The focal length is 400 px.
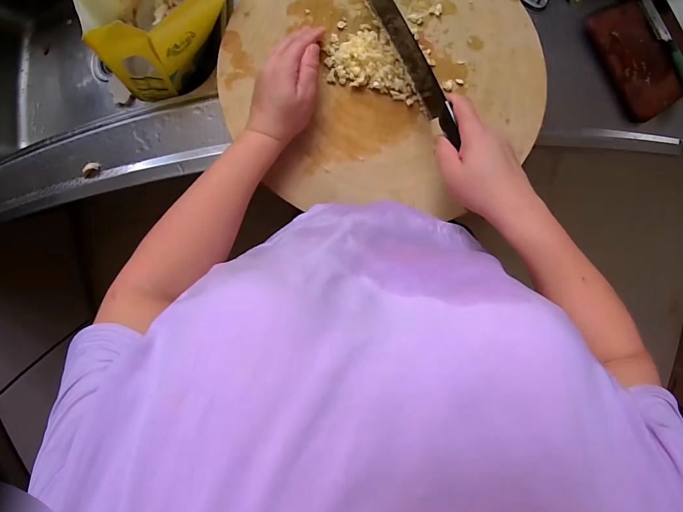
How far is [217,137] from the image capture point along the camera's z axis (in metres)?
0.49

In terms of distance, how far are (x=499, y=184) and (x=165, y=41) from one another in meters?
0.40

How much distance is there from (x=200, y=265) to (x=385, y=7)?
0.35 metres

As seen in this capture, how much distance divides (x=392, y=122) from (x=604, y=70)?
1.193 ft

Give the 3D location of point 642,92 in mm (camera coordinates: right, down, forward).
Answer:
(464, -275, 463)

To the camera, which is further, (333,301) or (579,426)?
(333,301)

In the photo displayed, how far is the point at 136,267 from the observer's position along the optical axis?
29.5 centimetres

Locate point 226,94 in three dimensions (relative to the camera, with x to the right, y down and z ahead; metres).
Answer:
(-0.137, -0.189, 0.427)

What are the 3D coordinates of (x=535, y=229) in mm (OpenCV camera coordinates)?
(166, -25, 318)

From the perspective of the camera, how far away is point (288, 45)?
14.74 inches

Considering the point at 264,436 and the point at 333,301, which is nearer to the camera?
the point at 264,436

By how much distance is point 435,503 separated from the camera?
0.14 metres

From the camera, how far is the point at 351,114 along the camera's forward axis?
43.5cm

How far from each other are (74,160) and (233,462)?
0.55 meters

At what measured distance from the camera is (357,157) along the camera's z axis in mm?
445

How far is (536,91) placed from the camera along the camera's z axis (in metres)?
0.43

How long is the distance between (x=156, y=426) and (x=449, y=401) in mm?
140

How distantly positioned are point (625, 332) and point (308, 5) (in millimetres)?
485

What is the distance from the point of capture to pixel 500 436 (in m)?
0.17

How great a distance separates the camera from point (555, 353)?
0.20 metres
